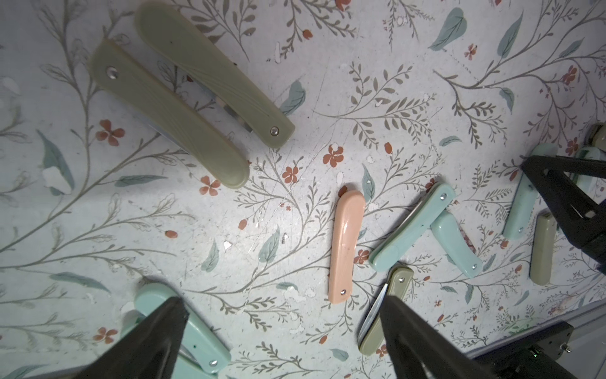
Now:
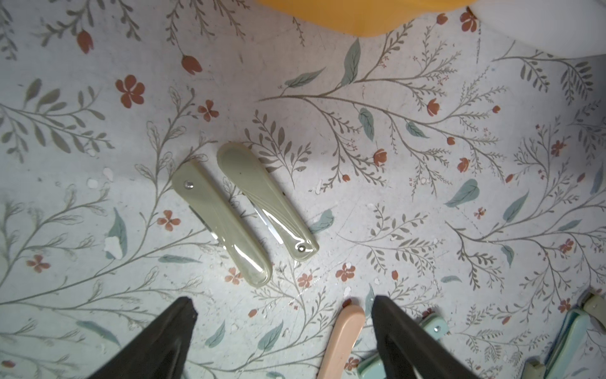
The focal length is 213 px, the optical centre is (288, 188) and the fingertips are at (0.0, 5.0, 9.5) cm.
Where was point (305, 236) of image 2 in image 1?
[275, 115]
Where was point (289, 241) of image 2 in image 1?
[260, 127]
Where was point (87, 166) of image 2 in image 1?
out of view
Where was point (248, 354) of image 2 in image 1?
[251, 270]
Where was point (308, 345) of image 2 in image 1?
[312, 246]
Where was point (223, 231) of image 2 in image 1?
[179, 130]
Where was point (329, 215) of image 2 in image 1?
[299, 88]
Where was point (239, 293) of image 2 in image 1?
[221, 205]
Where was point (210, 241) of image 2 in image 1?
[169, 149]
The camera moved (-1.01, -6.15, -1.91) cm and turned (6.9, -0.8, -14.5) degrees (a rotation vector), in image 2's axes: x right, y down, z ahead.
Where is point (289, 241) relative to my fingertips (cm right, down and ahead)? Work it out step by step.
In image 1: (260, 127)
Lens distortion: small
With the camera's turn undone = (260, 127) rotated by (-6.9, 0.8, 14.5) degrees = (276, 149)
Disparity in y = 149 - 241 = -92 px
Pixels from centre = 149 - 188 = -39 px
Depth = (focal length * move down - pixels from centre * move ahead) / disparity = (213 * (-6.15) - (-39) * (-1.91)) / (-92) = (-1309.95 - 74.49) / (-92) = -1384.44 / (-92) = 15.0 cm
Right of the camera ≈ 0.1 cm
Down from the camera ≈ 3.5 cm
Offset = (right, down, depth) - fingertips = (0.1, 3.5, 15.0) - (0.0, 5.0, 9.5) = (0.1, -1.5, 5.5) cm
Between the fingers? no
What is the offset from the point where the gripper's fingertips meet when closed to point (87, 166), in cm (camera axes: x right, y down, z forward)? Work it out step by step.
In image 1: out of view, so can't triangulate
Estimated depth ≈ 13.4 cm
Right of the camera = (x - centre x) * depth / focal length = (87 - 288) * 13.4 / 213 = -12.6 cm
Down from the camera = (y - centre y) * depth / focal length = (166 - 188) * 13.4 / 213 = -1.4 cm
Offset = (right, down, depth) - fingertips = (-12.6, -1.4, 13.4) - (0.0, 5.0, 9.5) = (-12.6, -6.4, 3.9) cm
Between the fingers? no
